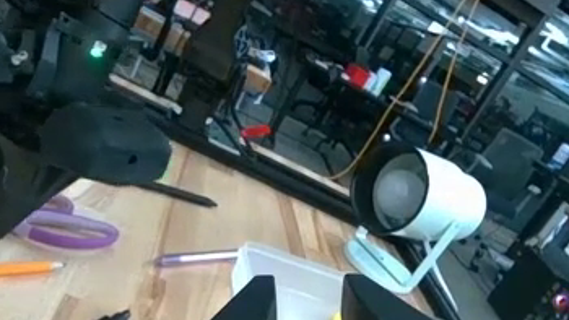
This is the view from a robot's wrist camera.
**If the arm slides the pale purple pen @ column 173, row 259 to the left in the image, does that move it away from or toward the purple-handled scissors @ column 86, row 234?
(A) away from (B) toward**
B

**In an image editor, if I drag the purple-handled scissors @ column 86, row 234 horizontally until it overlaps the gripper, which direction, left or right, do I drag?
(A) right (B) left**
A

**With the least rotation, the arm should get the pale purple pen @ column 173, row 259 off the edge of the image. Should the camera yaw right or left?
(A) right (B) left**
A

